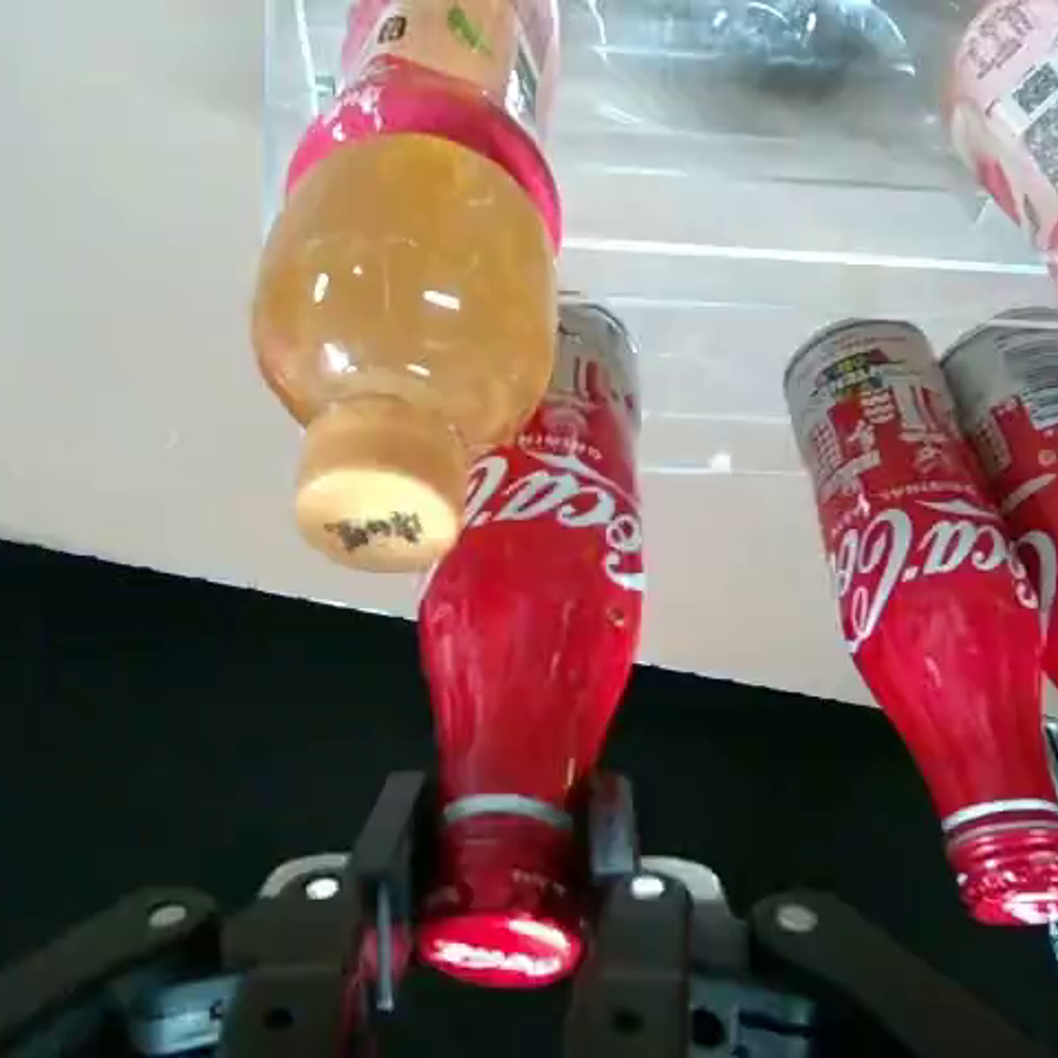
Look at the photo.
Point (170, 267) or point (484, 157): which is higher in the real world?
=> point (484, 157)
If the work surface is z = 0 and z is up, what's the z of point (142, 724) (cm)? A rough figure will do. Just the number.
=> 11
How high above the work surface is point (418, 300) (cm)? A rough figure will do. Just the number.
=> 25
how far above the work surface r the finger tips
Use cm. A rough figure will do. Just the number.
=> 33
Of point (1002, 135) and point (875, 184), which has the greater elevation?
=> point (1002, 135)
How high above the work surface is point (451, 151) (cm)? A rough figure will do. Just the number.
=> 22
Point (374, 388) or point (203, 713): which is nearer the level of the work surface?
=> point (203, 713)
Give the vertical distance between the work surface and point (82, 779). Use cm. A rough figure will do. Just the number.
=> 16
